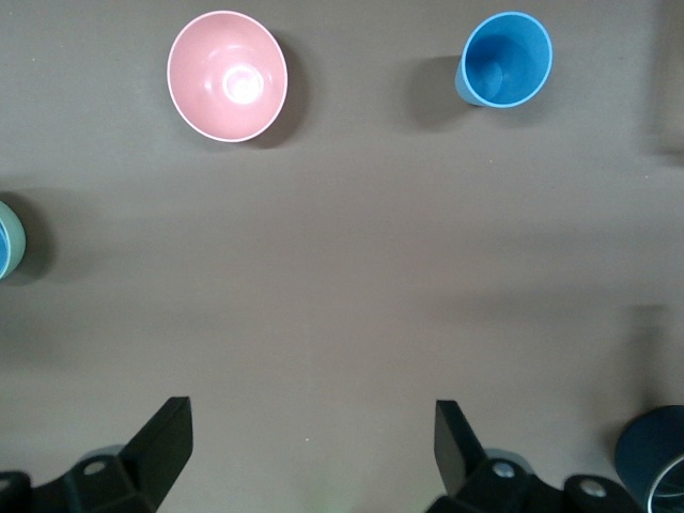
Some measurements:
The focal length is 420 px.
**the depth at point (274, 452)? Tell me briefly.**
63.0 cm.

**what is distance of point (491, 409) to the camera
Tell me briefly.**
It's 58.7 cm away.

**Seen from the camera, which is farther off, point (61, 157) or point (519, 99)? Tell me briefly.**
Point (61, 157) sits farther back.

